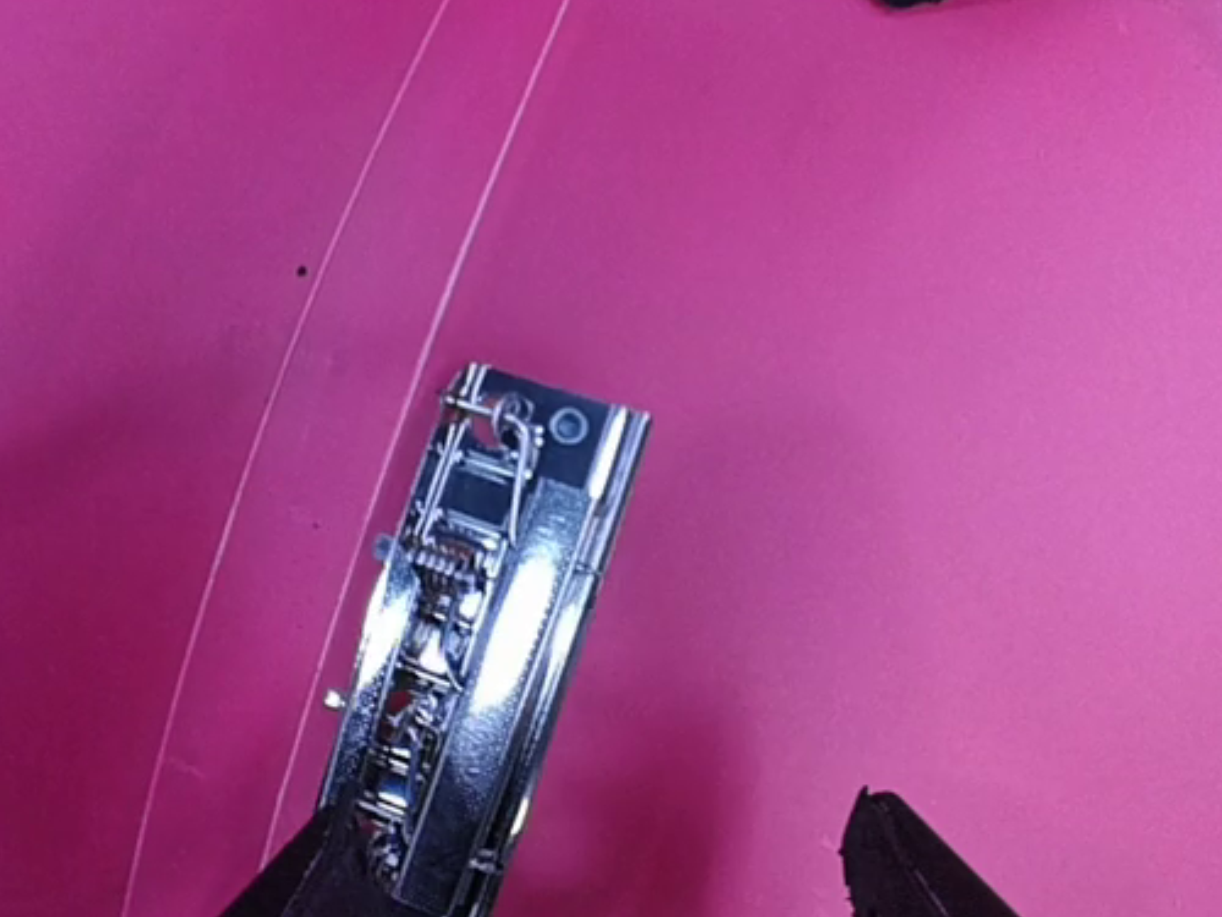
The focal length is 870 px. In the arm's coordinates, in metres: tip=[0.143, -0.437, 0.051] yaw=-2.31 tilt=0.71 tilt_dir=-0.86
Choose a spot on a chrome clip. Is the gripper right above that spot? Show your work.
Chrome clip: pixel (494, 558)
Where the gripper would land: (587, 797)
Error right in the picture ≈ -0.013 m
Error up in the picture ≈ 0.037 m
Picture right, in the arm's axes = (cos(yaw), sin(yaw)) = (cos(-2.31), sin(-2.31)) = (-0.674, -0.739)
Picture up, in the arm's axes = (-sin(yaw), cos(yaw)) = (0.739, -0.674)
Move = error right × picture right + error up × picture up = -0.013 × (-0.674, -0.739) + 0.037 × (0.739, -0.674) = (0.036, -0.015) m
Target = tip + move = (0.143, -0.437) + (0.036, -0.015) = (0.179, -0.452) m
Length of the move = √(0.036² + (-0.015)²) = 0.039 m
Lined up (within 0.02 m)? 0.039 ≥ 0.02, so no
